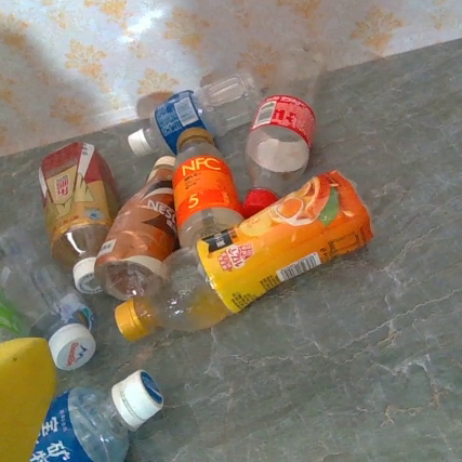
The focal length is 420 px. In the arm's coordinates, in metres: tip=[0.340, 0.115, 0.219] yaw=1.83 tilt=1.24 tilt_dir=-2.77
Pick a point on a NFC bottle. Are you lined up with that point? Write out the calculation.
NFC bottle: pixel (202, 192)
Where the gripper would land if lowered vertically: below the picture
Error right in the picture ≈ -0.100 m
Error up in the picture ≈ 0.214 m
Picture right, in the arm's axes = (cos(yaw), sin(yaw)) = (cos(1.83), sin(1.83)) = (-0.256, 0.967)
Picture up, in the arm's axes = (-sin(yaw), cos(yaw)) = (-0.967, -0.256)
Move = error right * picture right + error up * picture up = -0.100 * (-0.256, 0.967) + 0.214 * (-0.967, -0.256) = (-0.181, -0.151) m
New position = tip + move = (0.340, 0.115) + (-0.181, -0.151) = (0.159, -0.036) m
Distance to move = sqrt((-0.181)^2 + (-0.151)^2) = 0.236 m
Lined up (within 0.02 m)? 0.236 >= 0.02, so no
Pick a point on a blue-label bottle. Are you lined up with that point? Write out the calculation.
Blue-label bottle: pixel (76, 431)
Where the gripper would land if lowered vertically: below the picture
Error right in the picture ≈ -0.166 m
Error up in the picture ≈ 0.036 m
Picture right, in the arm's axes = (cos(yaw), sin(yaw)) = (cos(1.83), sin(1.83)) = (-0.256, 0.967)
Picture up, in the arm's axes = (-sin(yaw), cos(yaw)) = (-0.967, -0.256)
Move = error right * picture right + error up * picture up = -0.166 * (-0.256, 0.967) + 0.036 * (-0.967, -0.256) = (0.008, -0.170) m
New position = tip + move = (0.340, 0.115) + (0.008, -0.170) = (0.348, -0.055) m
Distance to move = sqrt(0.008^2 + (-0.170)^2) = 0.170 m
Lined up (within 0.02 m)? 0.170 >= 0.02, so no
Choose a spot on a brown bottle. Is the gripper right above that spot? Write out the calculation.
Brown bottle: pixel (141, 236)
Where the gripper would land if lowered vertically: below the picture
Error right in the picture ≈ -0.153 m
Error up in the picture ≈ 0.181 m
Picture right, in the arm's axes = (cos(yaw), sin(yaw)) = (cos(1.83), sin(1.83)) = (-0.256, 0.967)
Picture up, in the arm's axes = (-sin(yaw), cos(yaw)) = (-0.967, -0.256)
Move = error right * picture right + error up * picture up = -0.153 * (-0.256, 0.967) + 0.181 * (-0.967, -0.256) = (-0.136, -0.194) m
New position = tip + move = (0.340, 0.115) + (-0.136, -0.194) = (0.204, -0.079) m
Distance to move = sqrt((-0.136)^2 + (-0.194)^2) = 0.237 m
Lined up (within 0.02 m)? 0.237 >= 0.02, so no
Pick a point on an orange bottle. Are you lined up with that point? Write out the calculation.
Orange bottle: pixel (275, 251)
Where the gripper would land if lowered vertically: below the picture
Error right in the picture ≈ -0.041 m
Error up in the picture ≈ 0.145 m
Picture right, in the arm's axes = (cos(yaw), sin(yaw)) = (cos(1.83), sin(1.83)) = (-0.256, 0.967)
Picture up, in the arm's axes = (-sin(yaw), cos(yaw)) = (-0.967, -0.256)
Move = error right * picture right + error up * picture up = -0.041 * (-0.256, 0.967) + 0.145 * (-0.967, -0.256) = (-0.130, -0.077) m
New position = tip + move = (0.340, 0.115) + (-0.130, -0.077) = (0.210, 0.038) m
Distance to move = sqrt((-0.130)^2 + (-0.077)^2) = 0.151 m
Lined up (within 0.02 m)? 0.151 >= 0.02, so no
